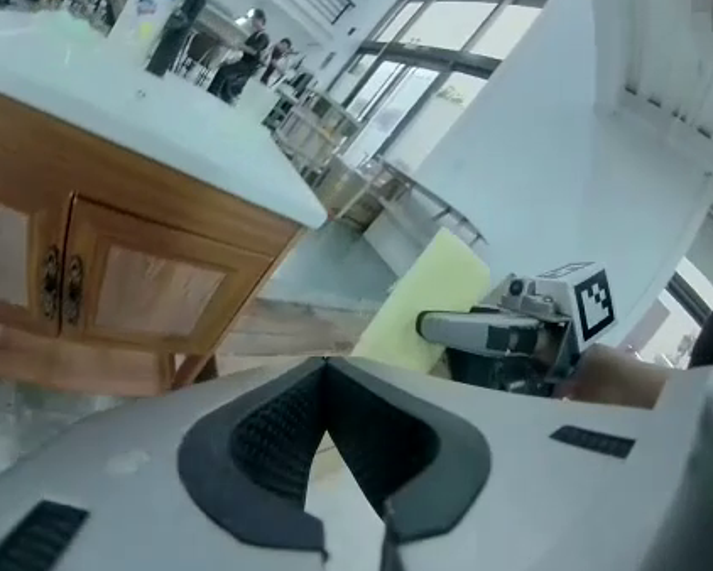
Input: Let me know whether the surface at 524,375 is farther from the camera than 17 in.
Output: no
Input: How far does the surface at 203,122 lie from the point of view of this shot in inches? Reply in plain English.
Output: Relative to the camera, the surface at 203,122 sits at a depth of 10.9 in.
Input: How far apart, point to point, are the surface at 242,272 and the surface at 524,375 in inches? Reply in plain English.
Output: Taking depth into account, the surface at 242,272 and the surface at 524,375 are 15.1 in apart.
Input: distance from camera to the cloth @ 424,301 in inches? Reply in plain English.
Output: The cloth @ 424,301 appears at a camera distance of 8.7 in.
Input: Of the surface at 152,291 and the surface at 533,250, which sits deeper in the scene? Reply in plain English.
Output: Between the surface at 533,250 and the surface at 152,291, the one that lies farther from the camera is the surface at 533,250.
